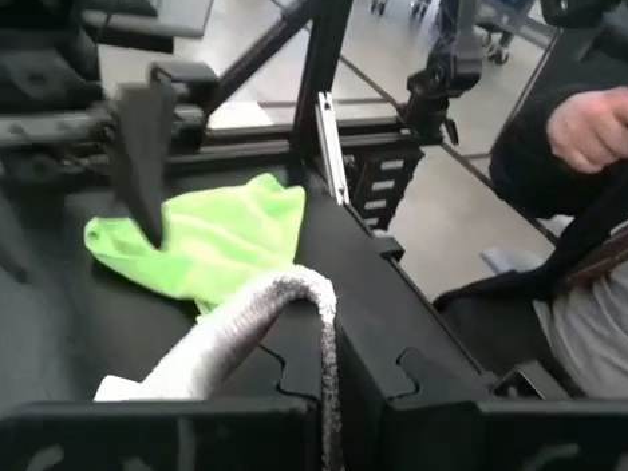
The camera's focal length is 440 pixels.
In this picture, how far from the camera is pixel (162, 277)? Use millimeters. ~403 mm
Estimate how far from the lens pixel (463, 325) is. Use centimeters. ~82.3 cm
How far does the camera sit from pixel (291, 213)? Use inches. ~20.3 in
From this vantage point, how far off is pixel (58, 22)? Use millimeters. ~192 mm
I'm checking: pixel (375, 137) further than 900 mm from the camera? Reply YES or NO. NO
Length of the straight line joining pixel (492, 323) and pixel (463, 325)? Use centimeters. ~5.1 cm
